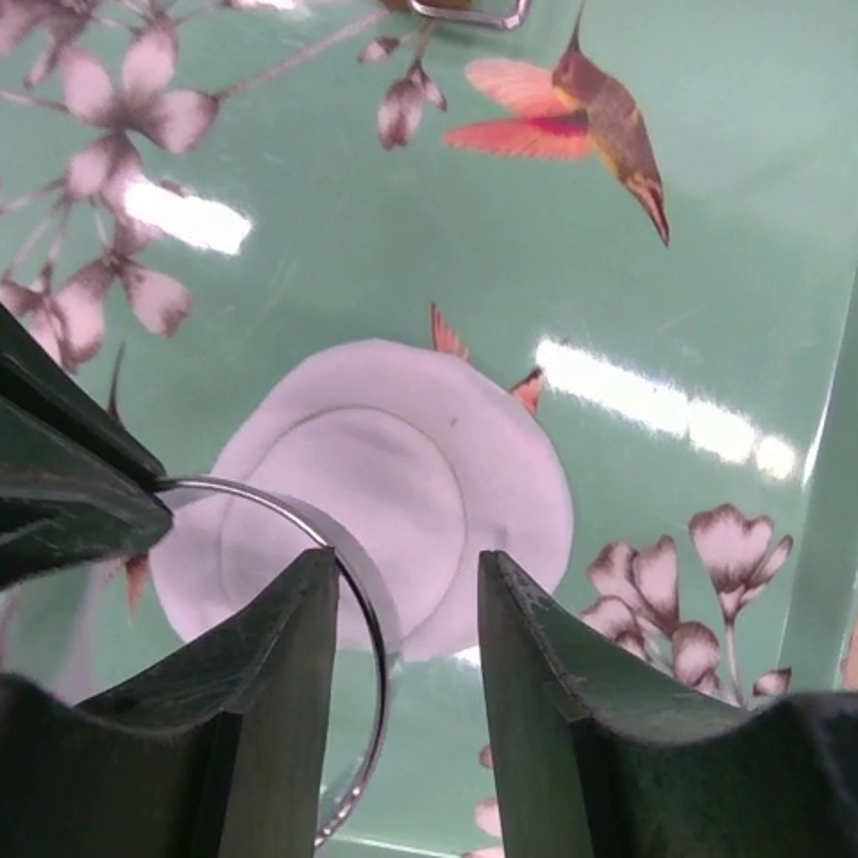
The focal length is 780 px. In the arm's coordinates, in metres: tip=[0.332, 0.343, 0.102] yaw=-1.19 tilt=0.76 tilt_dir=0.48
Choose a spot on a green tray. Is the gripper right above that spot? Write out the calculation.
Green tray: pixel (329, 204)
Spot straight below the gripper: (437, 514)
Offset right in the picture ≈ -0.030 m
Offset up in the picture ≈ 0.089 m
Picture right, in the arm's axes = (cos(yaw), sin(yaw)) = (cos(-1.19), sin(-1.19)) = (0.372, -0.928)
Picture up, in the arm's axes = (-sin(yaw), cos(yaw)) = (0.928, 0.372)
Move = offset right · picture right + offset up · picture up = -0.030 · (0.372, -0.928) + 0.089 · (0.928, 0.372) = (0.071, 0.061) m
Target = tip + move = (0.332, 0.343) + (0.071, 0.061) = (0.403, 0.404) m
Distance to move = √(0.071² + 0.061²) = 0.094 m
Lined up (within 0.02 m)? 0.094 ≥ 0.02, so no
